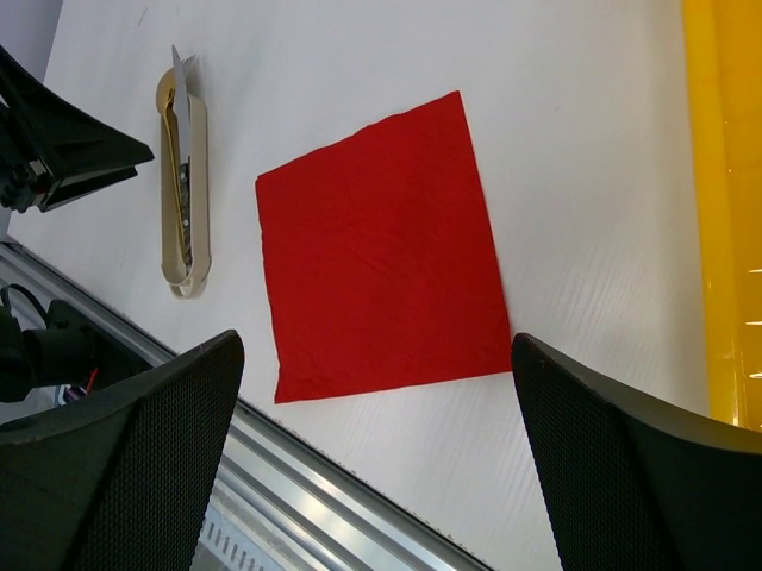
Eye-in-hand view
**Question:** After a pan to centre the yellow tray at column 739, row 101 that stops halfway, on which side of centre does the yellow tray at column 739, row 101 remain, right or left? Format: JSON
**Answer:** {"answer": "right"}

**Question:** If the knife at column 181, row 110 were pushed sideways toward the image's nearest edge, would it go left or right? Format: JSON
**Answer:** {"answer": "left"}

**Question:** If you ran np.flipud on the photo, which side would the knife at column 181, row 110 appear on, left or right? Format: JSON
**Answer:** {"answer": "left"}

